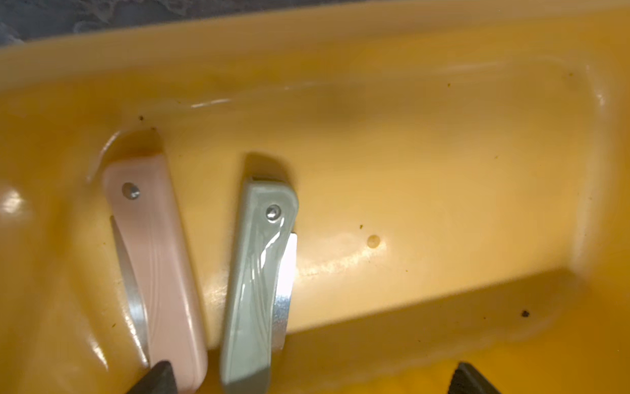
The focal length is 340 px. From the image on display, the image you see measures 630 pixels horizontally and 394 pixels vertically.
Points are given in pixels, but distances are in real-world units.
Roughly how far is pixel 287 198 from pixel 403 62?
2.48 inches

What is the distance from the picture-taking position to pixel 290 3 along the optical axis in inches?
4.47

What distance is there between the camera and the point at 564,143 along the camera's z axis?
0.15 meters

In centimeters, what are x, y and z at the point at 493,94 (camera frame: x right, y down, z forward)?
(7.1, -3.8, 13.7)

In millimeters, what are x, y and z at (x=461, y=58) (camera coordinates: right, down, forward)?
(55, -49, 129)

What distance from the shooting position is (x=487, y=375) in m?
0.17

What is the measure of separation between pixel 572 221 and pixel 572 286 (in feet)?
0.11

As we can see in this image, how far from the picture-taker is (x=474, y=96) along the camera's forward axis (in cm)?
13.6

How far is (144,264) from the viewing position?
0.12 m

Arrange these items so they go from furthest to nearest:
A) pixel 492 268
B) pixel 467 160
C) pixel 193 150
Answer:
pixel 492 268, pixel 467 160, pixel 193 150

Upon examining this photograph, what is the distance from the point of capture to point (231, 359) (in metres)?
0.14

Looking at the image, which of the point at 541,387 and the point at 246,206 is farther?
the point at 541,387

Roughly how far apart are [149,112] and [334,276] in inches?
3.73

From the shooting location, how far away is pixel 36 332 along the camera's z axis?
0.10 meters

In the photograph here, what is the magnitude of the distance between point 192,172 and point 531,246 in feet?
0.52

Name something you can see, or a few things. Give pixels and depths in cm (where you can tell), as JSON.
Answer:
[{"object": "pink knife", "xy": [155, 266], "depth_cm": 12.3}, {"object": "storage box", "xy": [340, 45]}]

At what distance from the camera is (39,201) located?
0.10 m
